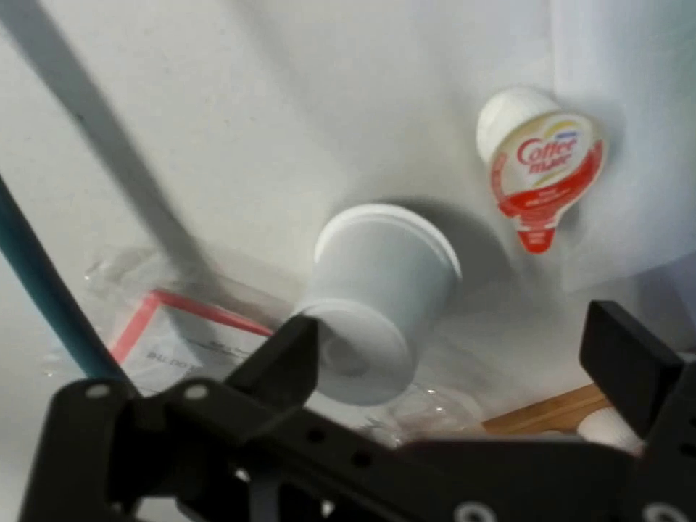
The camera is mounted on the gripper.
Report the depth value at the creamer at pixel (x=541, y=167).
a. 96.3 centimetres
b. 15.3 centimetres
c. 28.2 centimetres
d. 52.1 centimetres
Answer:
b
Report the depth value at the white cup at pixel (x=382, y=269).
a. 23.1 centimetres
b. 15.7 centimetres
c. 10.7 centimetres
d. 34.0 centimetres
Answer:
b
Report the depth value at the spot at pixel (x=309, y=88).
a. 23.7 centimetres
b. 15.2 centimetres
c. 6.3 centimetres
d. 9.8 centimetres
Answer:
b
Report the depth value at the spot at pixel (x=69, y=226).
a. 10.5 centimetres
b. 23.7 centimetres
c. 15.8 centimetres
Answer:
c
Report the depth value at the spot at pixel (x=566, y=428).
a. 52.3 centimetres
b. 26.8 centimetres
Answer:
b
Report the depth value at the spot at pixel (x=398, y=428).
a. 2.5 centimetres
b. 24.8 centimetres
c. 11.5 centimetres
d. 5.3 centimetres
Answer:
b
